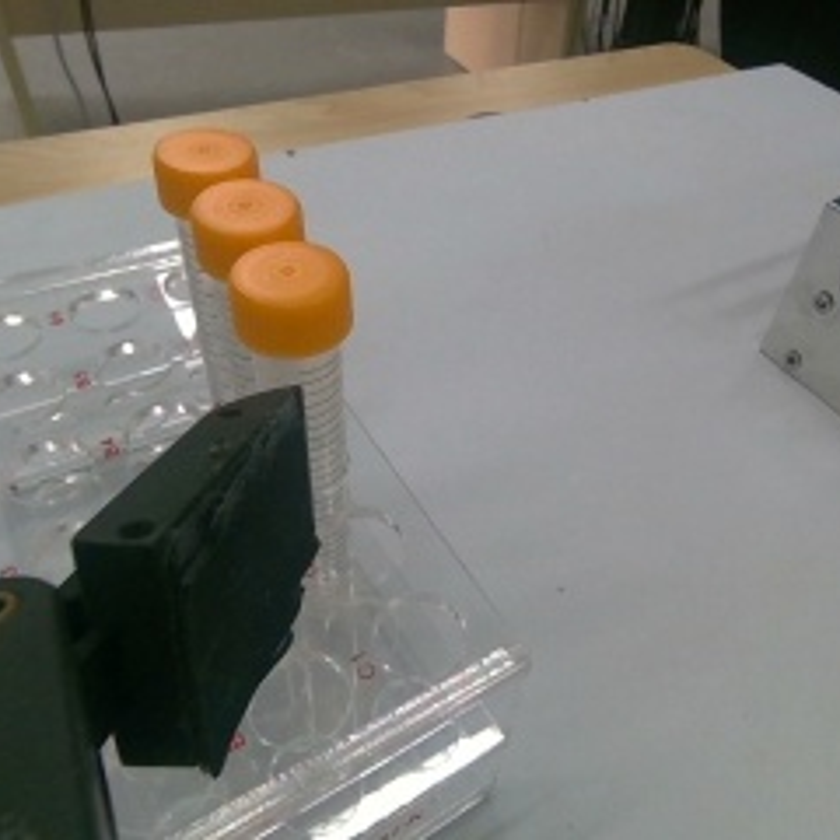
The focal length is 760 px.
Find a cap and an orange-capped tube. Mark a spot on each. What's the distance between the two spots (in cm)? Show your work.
Cap: at (243, 211), depth ≈ 14.2 cm
Orange-capped tube: at (288, 274), depth ≈ 13.1 cm
Difference across the image ≈ 1.8 cm
Depth difference = 14.2 − 13.1 = 1.1 cm
Straight-line distance = √(difference across the image² + depth difference²) = √(1.8² + 1.1²) = 2.1 cm
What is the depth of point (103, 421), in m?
0.170
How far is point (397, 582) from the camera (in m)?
0.154
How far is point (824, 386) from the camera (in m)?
0.309
